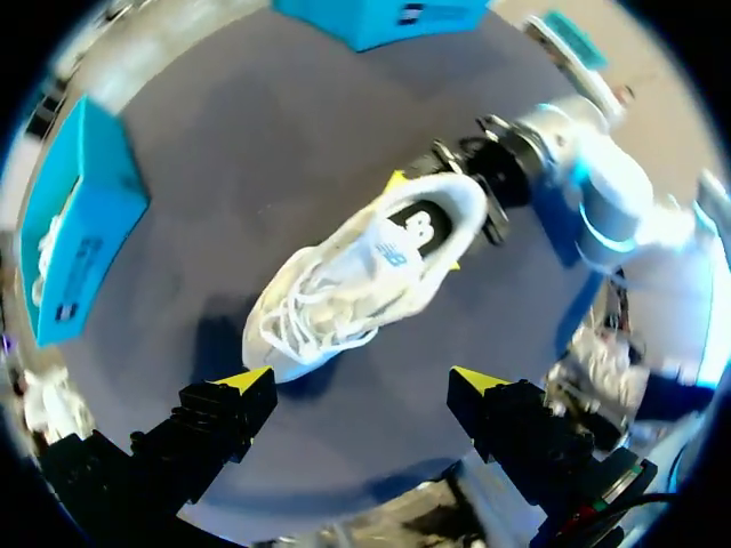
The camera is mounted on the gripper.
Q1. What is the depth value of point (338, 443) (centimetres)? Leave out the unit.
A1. 28.8

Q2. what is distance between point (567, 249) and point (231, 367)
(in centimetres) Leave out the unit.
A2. 57.5

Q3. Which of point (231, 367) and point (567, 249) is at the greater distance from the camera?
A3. point (567, 249)

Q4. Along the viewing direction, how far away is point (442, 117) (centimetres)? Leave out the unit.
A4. 28.6

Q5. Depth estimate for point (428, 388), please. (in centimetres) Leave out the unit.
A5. 29.9

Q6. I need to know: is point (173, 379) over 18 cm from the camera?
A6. yes

